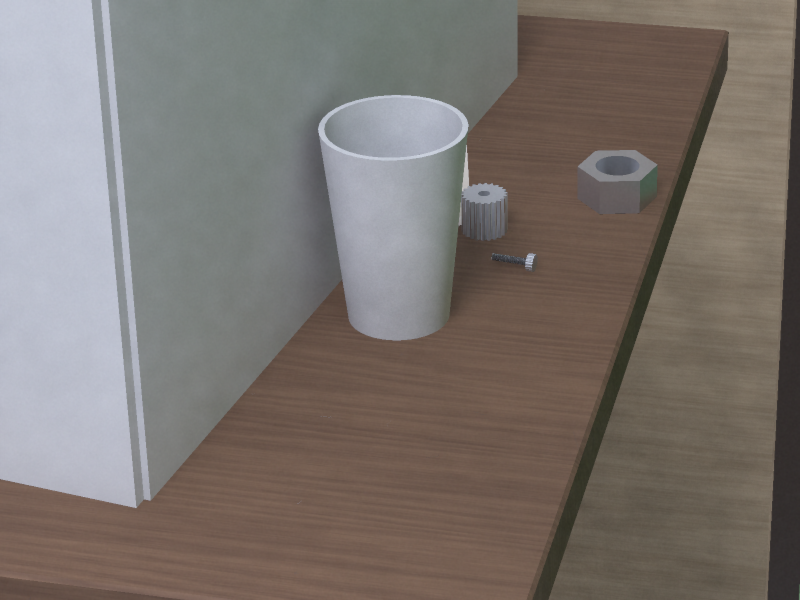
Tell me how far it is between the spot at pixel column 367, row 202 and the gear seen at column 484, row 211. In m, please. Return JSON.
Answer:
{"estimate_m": 0.14}
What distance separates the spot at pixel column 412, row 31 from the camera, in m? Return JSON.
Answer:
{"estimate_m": 1.47}
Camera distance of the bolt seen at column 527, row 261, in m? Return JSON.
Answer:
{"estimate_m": 1.43}
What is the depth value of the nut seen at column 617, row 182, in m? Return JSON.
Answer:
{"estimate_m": 1.48}
